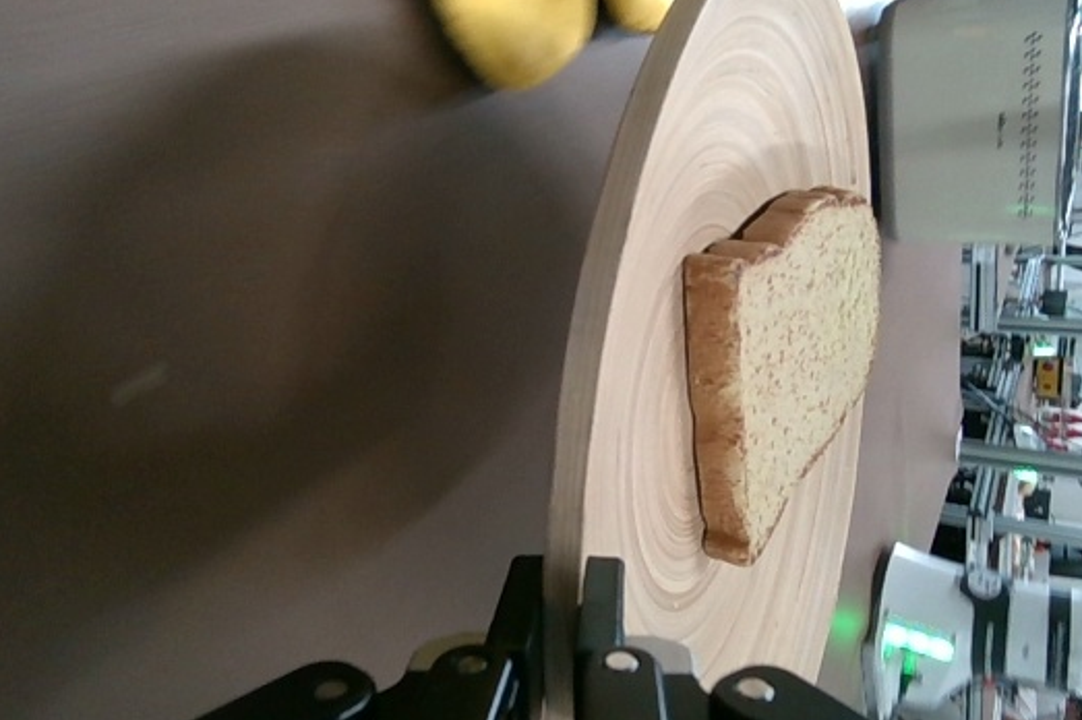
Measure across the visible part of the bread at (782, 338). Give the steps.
Actual size ~ 11.3 cm
Opposite edges: (782, 193), (782, 514)
Apparent size = 514 - 193 = 321 px
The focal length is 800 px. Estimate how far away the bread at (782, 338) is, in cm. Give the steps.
Depth = focal length * actual size / apparent size = 800 * 11.3 / 321 = 28.2 cm
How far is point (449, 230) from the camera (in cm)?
28.3
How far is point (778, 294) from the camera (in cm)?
25.8
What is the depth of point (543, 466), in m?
0.343
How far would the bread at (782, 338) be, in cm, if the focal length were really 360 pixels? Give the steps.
Depth = focal length * actual size / apparent size = 360 * 11.3 / 321 = 12.7 cm
